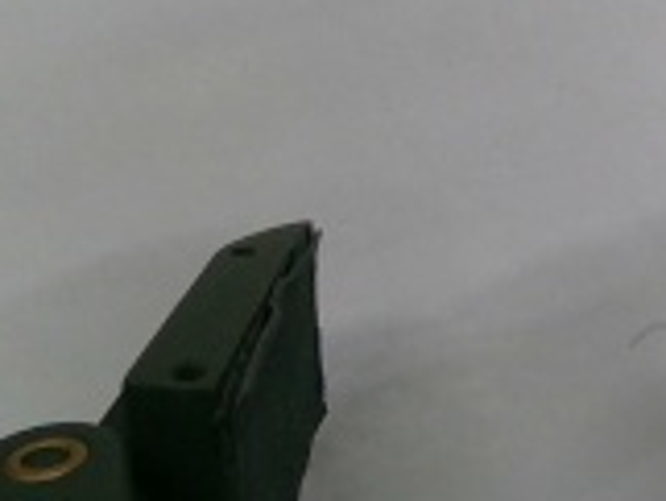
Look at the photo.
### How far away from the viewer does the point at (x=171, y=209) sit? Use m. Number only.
0.134

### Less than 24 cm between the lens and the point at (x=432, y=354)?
Yep.

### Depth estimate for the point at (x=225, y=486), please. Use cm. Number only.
7.1

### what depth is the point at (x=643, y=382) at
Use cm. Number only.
11.6

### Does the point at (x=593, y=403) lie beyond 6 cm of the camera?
Yep.

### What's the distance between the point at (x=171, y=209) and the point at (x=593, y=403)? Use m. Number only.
0.066

